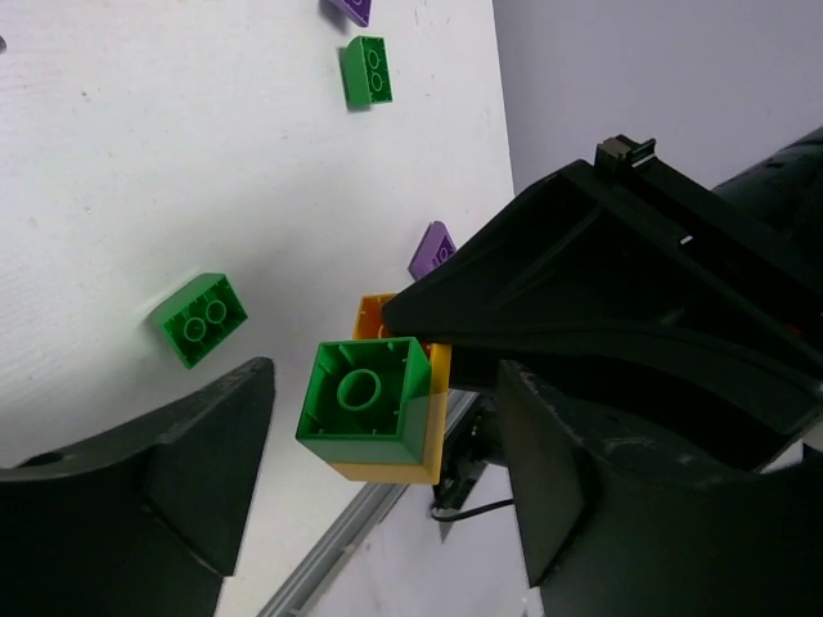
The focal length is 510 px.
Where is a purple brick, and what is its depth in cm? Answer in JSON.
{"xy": [435, 250], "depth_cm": 48.5}
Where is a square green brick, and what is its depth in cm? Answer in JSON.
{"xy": [364, 58], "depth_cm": 37.8}
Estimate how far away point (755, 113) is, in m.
0.575
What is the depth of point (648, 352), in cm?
13.7
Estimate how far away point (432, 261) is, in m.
0.486
